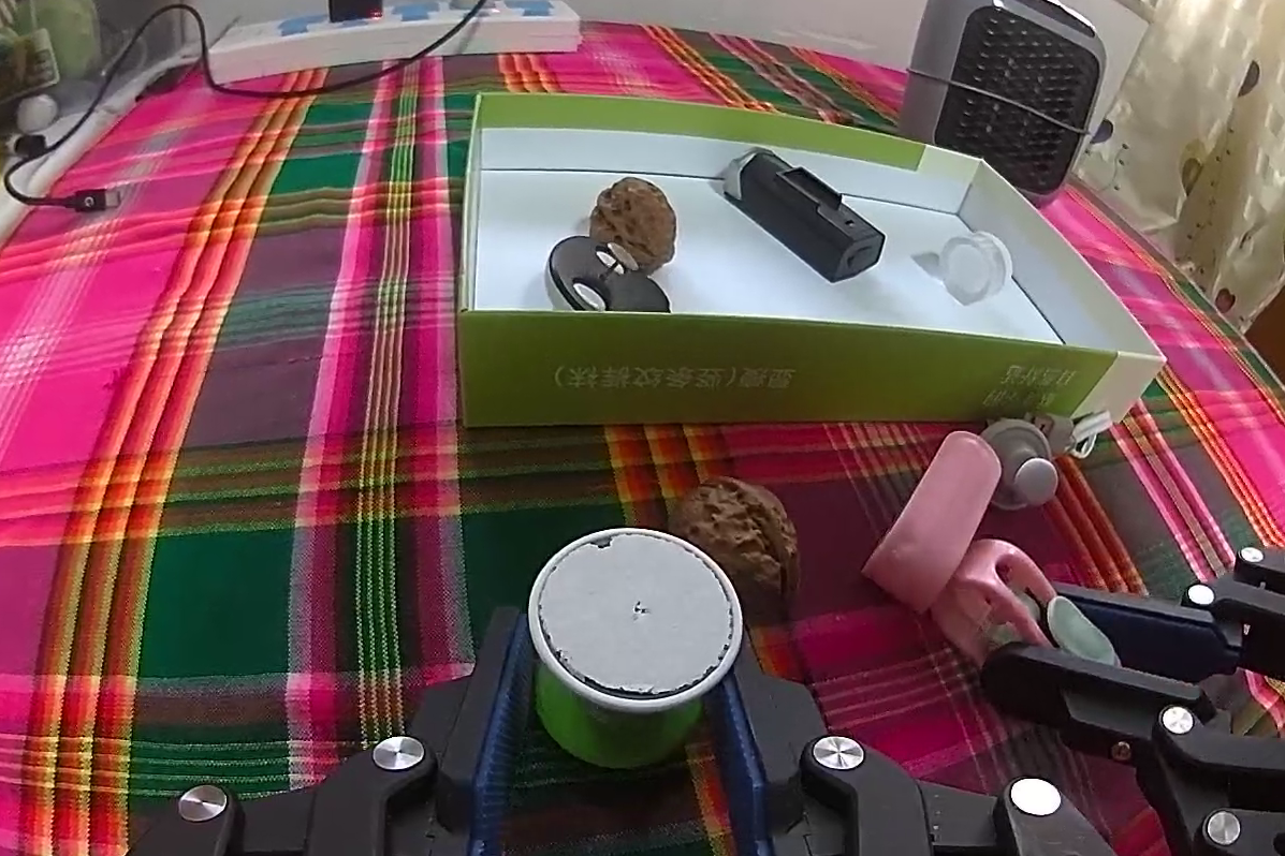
Query: In standard image coordinates, where y grows downward, which of the grey fan heater or the white lid has the smaller y value?
a) the grey fan heater
b) the white lid
Result: a
Query: With x increasing rightward, is the step dx from the image centre to the grey fan heater positive?
a) no
b) yes
Result: b
Query: Is the grey fan heater's pixel x-coordinate less than half the image width?
a) no
b) yes
Result: a
Query: Making a collage where they overlap and the real depth order is kept, which of the white lid or the grey fan heater goes in front?
a) the grey fan heater
b) the white lid
Result: b
